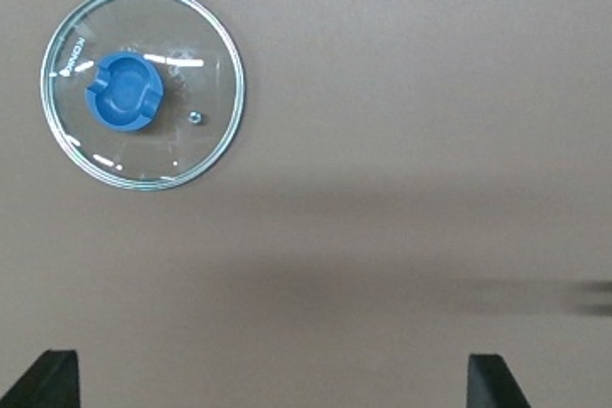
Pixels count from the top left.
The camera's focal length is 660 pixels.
1. How much further along its pointing direction must the tool tip go to reach the level of the blue knob?
(A) 0.352 m
(B) 0.176 m
A
2. If the end effector should aim straight at the blue knob, what in-plane move is needed?
(A) 0.139 m left, then 0.051 m up
(B) 0.139 m left, then 0.051 m down
(C) 0.139 m right, then 0.051 m down
(D) 0.139 m right, then 0.051 m up
A
